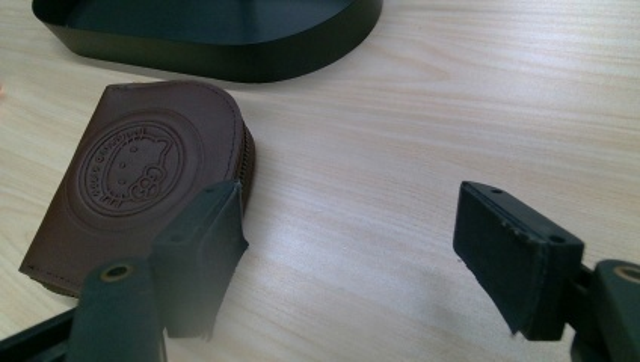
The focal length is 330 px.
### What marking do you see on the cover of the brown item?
An embossed cartoon cat in a circle

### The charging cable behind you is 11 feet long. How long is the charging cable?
11 feet

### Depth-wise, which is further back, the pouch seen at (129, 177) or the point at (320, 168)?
the point at (320, 168)

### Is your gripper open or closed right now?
Open

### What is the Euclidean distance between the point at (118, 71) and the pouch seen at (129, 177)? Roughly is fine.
around 6 inches

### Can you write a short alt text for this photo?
A robot gripper hovers over a pale wooden table with a brown zip pouch and part of a dark tray on it.

